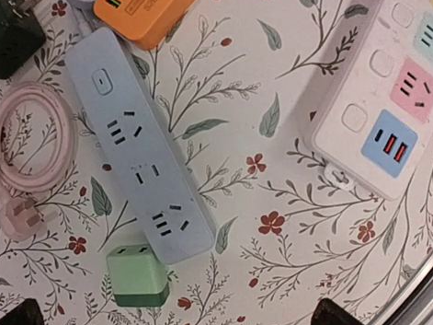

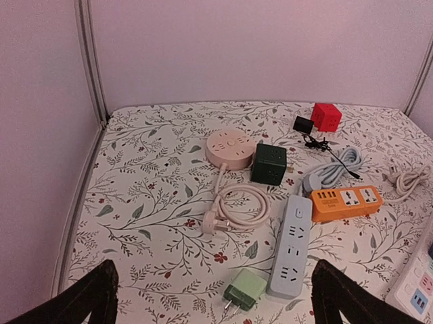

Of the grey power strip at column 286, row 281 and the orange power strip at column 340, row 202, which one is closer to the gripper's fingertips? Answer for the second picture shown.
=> grey power strip
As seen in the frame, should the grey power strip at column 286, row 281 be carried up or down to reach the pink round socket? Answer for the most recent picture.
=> up
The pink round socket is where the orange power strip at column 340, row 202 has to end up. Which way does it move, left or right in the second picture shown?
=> left
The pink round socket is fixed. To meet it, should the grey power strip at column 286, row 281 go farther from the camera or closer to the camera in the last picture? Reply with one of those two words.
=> farther
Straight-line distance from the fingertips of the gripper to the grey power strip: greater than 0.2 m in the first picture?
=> No.
